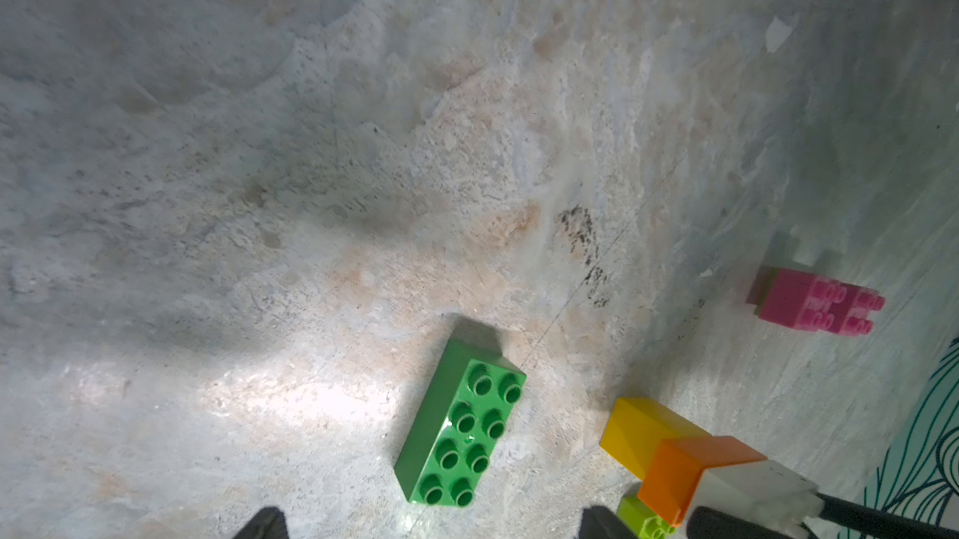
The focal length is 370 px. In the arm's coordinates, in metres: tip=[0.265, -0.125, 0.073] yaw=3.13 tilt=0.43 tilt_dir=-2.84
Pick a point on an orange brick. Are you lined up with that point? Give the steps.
Orange brick: at (685, 457)
Spot straight below the gripper: (367, 388)
Offset right in the image ~ 0.130 m
Offset up in the image ~ -0.037 m
Image right, in the arm's axes = (cos(yaw), sin(yaw)) = (cos(3.13), sin(3.13)) = (-1.000, 0.012)
Image up, in the arm's axes = (-sin(yaw), cos(yaw)) = (-0.012, -1.000)
Move = offset right * image right + offset up * image up = 0.130 * (-1.000, 0.012) + (-0.037) * (-0.012, -1.000) = (-0.130, 0.039) m
Goal = tip + move = (0.265, -0.125) + (-0.130, 0.039) = (0.135, -0.086) m
Length of the move = sqrt((-0.130)**2 + 0.039**2) = 0.136 m
Lined up (within 0.02 m)? 0.136 >= 0.02, so no
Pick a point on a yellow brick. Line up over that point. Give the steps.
Yellow brick: at (644, 422)
Spot straight below the gripper: (367, 388)
Offset right in the image ~ 0.144 m
Offset up in the image ~ -0.042 m
Image right, in the arm's axes = (cos(yaw), sin(yaw)) = (cos(3.13), sin(3.13)) = (-1.000, 0.012)
Image up, in the arm's axes = (-sin(yaw), cos(yaw)) = (-0.012, -1.000)
Move = offset right * image right + offset up * image up = 0.144 * (-1.000, 0.012) + (-0.042) * (-0.012, -1.000) = (-0.143, 0.044) m
Goal = tip + move = (0.265, -0.125) + (-0.143, 0.044) = (0.122, -0.081) m
Length of the move = sqrt((-0.143)**2 + 0.044**2) = 0.150 m
Lined up already (within 0.02 m)? 0.150 >= 0.02, so no
